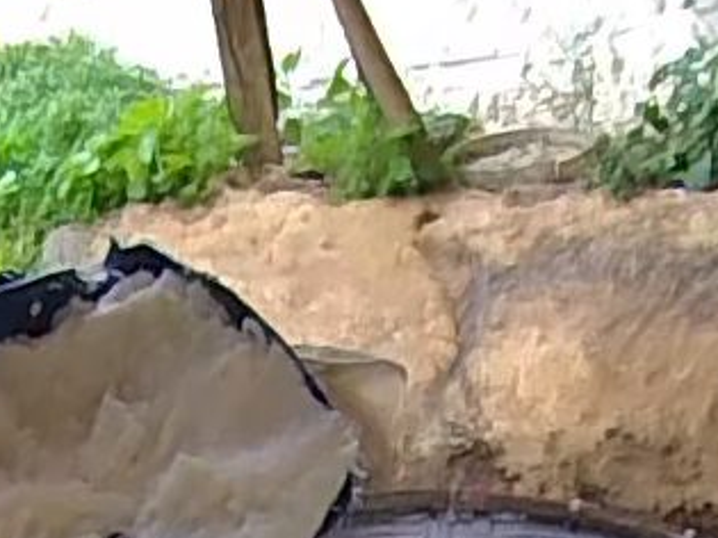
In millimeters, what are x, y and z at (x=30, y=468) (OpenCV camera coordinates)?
(-235, 143, 918)

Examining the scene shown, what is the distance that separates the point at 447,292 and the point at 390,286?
0.316 ft

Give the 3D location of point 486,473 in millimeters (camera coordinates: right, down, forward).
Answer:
(186, 297, 1879)

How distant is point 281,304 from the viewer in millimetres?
2100

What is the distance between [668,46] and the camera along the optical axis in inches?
109.26

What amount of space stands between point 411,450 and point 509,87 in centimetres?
110.2

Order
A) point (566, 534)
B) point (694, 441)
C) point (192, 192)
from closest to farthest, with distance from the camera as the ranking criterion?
1. point (566, 534)
2. point (694, 441)
3. point (192, 192)

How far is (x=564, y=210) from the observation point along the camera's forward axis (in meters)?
2.289

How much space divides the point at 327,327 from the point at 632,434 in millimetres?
534

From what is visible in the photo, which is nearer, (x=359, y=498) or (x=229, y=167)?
(x=359, y=498)

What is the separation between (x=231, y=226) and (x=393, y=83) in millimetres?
378

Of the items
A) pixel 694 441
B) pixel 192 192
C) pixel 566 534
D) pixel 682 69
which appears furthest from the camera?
pixel 682 69

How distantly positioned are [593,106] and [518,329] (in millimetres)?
793

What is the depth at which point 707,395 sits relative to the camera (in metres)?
1.836

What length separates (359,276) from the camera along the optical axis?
84.94 inches

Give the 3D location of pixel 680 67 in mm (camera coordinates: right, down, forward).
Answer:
(654, -411, 2622)

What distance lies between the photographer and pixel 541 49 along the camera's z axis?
2624 millimetres

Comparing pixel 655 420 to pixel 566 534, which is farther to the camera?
pixel 655 420

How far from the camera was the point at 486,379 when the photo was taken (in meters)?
1.941

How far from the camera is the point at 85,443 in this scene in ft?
3.072

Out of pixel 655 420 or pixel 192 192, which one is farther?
pixel 192 192

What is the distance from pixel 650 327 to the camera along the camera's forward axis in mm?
1991

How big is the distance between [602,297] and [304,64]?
88.4cm
